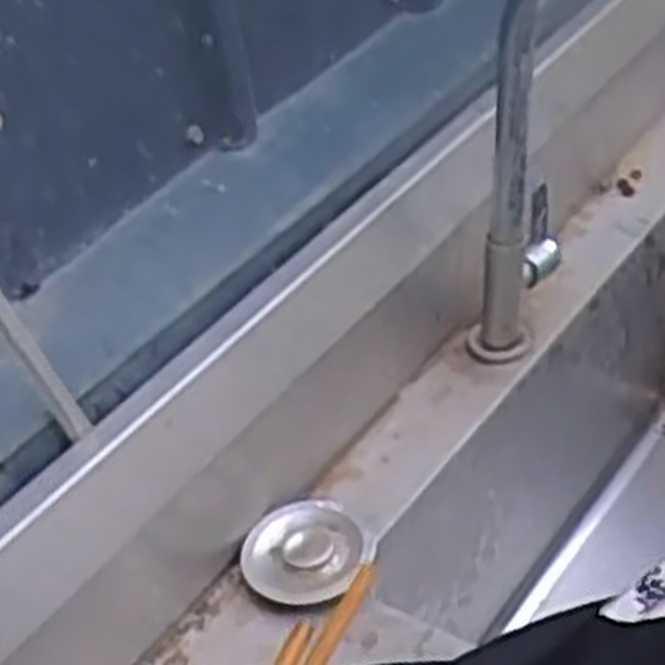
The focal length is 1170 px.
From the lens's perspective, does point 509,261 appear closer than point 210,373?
No

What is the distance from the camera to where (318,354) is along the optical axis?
0.768 metres

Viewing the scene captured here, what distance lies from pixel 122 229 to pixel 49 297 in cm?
7.2

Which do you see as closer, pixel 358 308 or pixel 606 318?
pixel 358 308

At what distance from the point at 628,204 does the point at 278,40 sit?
35.4 centimetres

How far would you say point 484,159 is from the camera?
88.0 cm

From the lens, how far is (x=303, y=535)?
0.741 meters

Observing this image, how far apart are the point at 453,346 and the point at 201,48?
10.89 inches

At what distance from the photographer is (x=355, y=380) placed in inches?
31.89

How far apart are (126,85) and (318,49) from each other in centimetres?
20.6

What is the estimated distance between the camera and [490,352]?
876mm

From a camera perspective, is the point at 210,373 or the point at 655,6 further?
the point at 655,6

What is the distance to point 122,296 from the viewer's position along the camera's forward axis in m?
0.714

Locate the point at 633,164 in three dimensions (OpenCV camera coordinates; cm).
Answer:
(26.9, -15.0, 104.7)

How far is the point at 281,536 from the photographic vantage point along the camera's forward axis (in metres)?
0.748

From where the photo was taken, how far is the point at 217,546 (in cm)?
77.4

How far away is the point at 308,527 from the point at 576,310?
0.307m

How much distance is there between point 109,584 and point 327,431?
7.92 inches

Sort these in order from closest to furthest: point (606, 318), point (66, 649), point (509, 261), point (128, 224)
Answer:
point (66, 649), point (128, 224), point (509, 261), point (606, 318)

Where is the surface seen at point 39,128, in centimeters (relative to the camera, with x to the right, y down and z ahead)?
(-16.2, -11.2, 69.1)

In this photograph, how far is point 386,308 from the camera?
32.28 inches

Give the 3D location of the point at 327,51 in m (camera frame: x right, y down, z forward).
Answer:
(-0.002, -0.209, 0.916)

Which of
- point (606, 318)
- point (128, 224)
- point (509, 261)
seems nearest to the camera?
point (128, 224)
